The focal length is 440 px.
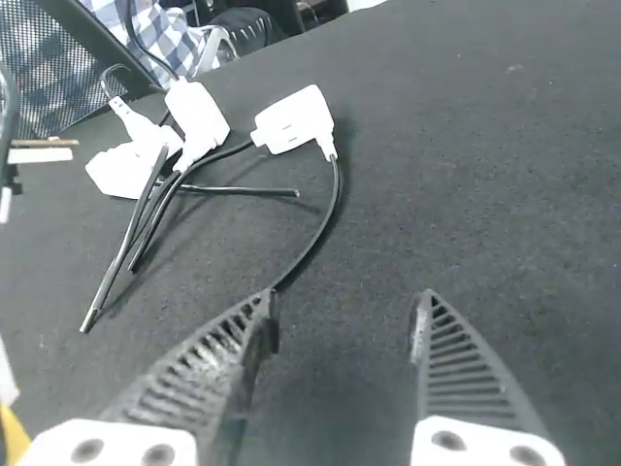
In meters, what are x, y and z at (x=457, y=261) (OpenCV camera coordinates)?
(0.073, 0.016, 0.212)

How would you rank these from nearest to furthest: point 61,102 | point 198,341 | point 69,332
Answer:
point 198,341, point 69,332, point 61,102

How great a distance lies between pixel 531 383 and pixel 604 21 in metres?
0.23

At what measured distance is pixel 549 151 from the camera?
0.23 metres

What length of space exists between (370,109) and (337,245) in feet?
0.35

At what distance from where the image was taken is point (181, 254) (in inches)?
11.18

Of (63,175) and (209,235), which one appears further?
(63,175)

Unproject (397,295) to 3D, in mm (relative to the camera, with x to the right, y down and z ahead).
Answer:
(45, 33, 213)

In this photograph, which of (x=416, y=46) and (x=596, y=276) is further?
(x=416, y=46)

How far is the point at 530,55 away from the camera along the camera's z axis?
27.1 cm

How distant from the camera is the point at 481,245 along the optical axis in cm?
21.2

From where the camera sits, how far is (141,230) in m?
0.30

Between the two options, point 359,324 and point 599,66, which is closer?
point 359,324

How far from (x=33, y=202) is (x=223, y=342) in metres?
0.37

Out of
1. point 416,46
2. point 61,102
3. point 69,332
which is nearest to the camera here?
point 69,332

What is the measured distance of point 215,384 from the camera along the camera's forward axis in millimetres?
94

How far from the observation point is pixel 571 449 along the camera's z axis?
15.6 cm

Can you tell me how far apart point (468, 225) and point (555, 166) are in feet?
0.17

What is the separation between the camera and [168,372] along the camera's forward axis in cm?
9.7

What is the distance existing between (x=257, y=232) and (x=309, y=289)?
0.187ft

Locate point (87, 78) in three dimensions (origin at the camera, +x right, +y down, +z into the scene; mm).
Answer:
(-280, -193, 570)

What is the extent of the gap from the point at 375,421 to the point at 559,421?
0.07 metres

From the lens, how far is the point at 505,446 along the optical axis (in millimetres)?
81
